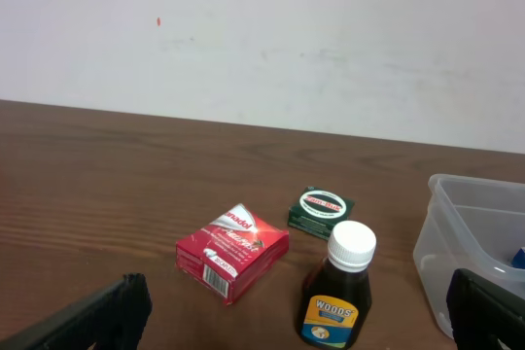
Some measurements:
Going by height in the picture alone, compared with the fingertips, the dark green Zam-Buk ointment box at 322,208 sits higher.
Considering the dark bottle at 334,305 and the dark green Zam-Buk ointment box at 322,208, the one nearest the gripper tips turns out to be the dark bottle.
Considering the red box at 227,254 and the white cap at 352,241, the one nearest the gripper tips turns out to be the white cap.
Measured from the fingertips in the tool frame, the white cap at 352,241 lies 1.6 inches right, 2.2 inches down and 3.7 inches forward.
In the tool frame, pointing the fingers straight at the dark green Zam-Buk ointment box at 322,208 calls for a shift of 1.4 inches right and 5.0 inches down.
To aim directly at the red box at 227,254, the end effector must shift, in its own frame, down.
